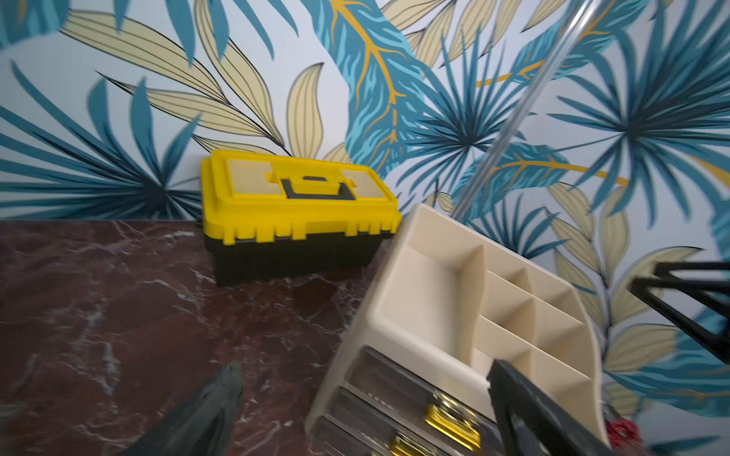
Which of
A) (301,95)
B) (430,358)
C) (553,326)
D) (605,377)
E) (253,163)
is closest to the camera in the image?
(430,358)

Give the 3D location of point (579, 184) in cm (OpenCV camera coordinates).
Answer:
(56.7, -10.5, 67.4)

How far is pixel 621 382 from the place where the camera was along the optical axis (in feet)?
2.01

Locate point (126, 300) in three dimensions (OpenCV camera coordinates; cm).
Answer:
(-35.9, 10.3, 38.4)

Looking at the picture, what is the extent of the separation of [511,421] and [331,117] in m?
0.57

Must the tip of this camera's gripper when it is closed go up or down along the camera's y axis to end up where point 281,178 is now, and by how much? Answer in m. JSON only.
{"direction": "up", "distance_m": 0.130}

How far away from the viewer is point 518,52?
0.67 m

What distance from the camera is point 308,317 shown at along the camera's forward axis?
18.52 inches

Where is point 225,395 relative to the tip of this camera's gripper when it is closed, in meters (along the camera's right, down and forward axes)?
(-0.046, 0.002, -0.011)

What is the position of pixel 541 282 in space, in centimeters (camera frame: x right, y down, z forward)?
(20.6, 6.1, 29.7)

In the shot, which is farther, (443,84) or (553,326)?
(443,84)

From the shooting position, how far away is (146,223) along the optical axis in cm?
49.3

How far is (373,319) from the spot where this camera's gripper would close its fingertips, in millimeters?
106

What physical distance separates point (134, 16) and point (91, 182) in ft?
0.89

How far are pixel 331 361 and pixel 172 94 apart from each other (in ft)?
1.61

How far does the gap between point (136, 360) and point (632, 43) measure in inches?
43.50

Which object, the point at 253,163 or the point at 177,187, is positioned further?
the point at 177,187

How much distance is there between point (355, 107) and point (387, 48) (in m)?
0.12

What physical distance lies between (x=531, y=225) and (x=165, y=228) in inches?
36.94

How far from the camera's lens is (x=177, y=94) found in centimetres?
42.4

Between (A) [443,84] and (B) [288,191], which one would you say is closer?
(B) [288,191]

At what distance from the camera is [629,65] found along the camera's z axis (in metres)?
0.59

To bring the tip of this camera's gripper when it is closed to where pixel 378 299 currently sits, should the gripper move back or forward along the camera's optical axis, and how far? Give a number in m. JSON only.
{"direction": "forward", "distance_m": 0.118}

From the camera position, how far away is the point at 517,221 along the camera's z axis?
80.9 centimetres

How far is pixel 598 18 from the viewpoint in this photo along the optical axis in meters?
0.64

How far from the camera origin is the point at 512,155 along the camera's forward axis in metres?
0.82

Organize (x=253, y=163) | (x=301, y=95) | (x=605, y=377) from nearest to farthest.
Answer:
(x=253, y=163) < (x=301, y=95) < (x=605, y=377)
